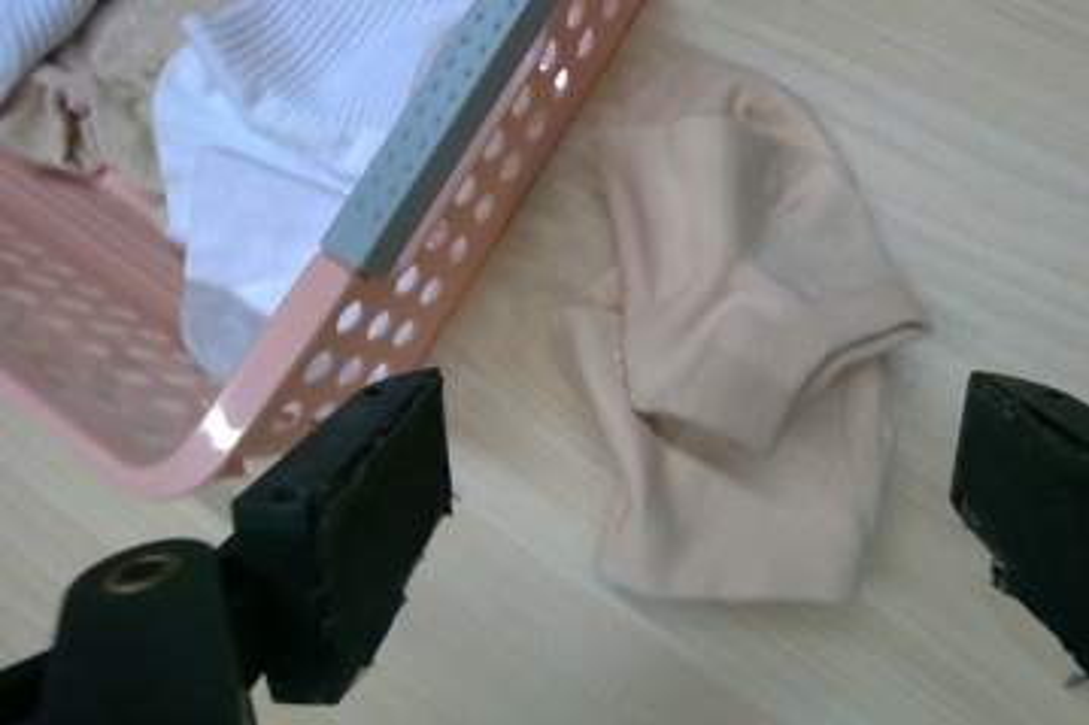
**Find the true width of the beige sock seen at [747, 310].**
To fit around the beige sock seen at [747, 310], the fingers should spread 9.6 cm.

**What is the length of the beige sock seen at [747, 310] at its widest or tallest, whichever is longer?**
Judging from the image, the beige sock seen at [747, 310] is about 16.1 cm long.

**Work out how far the beige sock seen at [747, 310] is from the camera's viewpoint.**
The camera sees the beige sock seen at [747, 310] at a depth of 18.8 cm.

